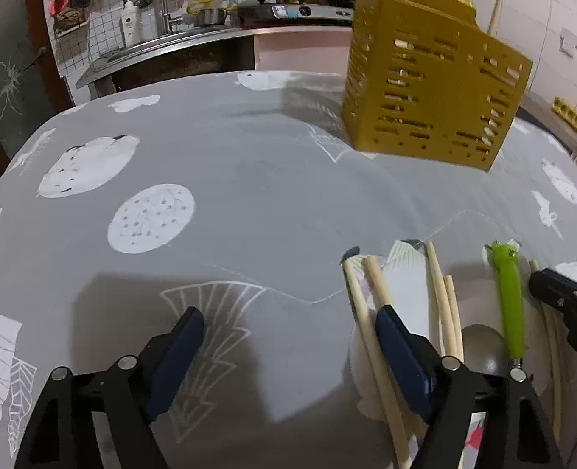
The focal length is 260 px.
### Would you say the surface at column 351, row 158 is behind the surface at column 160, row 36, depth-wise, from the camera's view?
No.

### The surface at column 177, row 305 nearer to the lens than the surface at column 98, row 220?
Yes.

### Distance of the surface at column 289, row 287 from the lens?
Approximately 12.6 cm.

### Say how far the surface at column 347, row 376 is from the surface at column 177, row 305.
Approximately 8.6 cm.

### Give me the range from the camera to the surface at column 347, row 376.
Approximately 9.9 cm.

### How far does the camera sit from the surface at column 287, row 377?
Approximately 9.9 cm.

